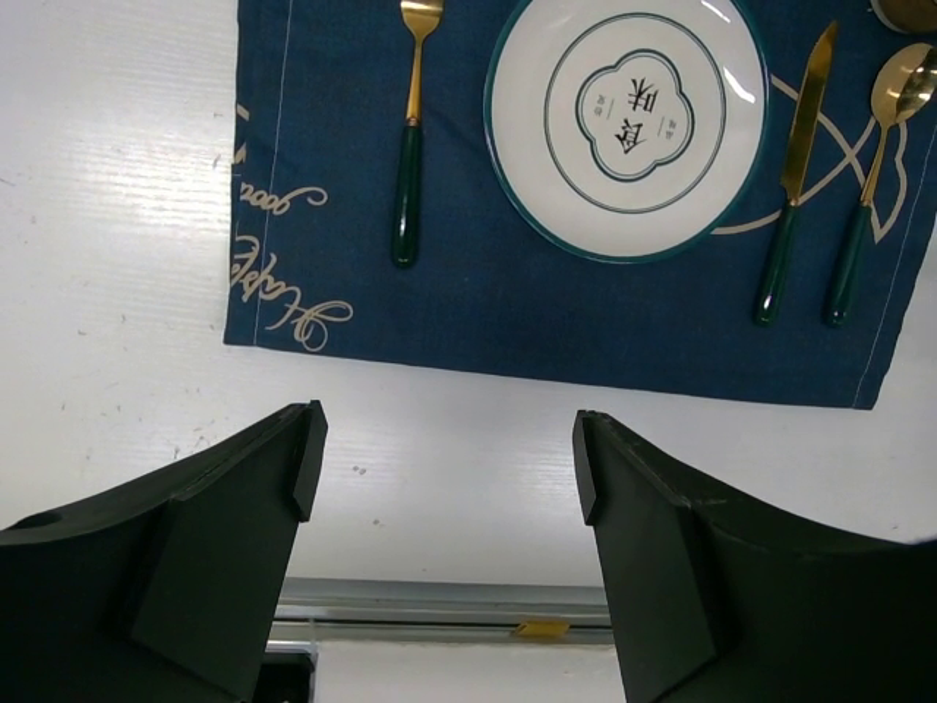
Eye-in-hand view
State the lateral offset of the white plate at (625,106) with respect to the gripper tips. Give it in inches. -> Probably 4.0 inches right.
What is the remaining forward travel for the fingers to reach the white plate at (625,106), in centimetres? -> Around 26.4 centimetres forward.
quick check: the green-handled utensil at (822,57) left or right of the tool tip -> Going by the photo, right.
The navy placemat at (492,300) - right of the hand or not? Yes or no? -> Yes.
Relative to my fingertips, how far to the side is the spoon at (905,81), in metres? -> 0.289 metres right, more or less.
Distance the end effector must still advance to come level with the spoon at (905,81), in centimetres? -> Roughly 29.6 centimetres.
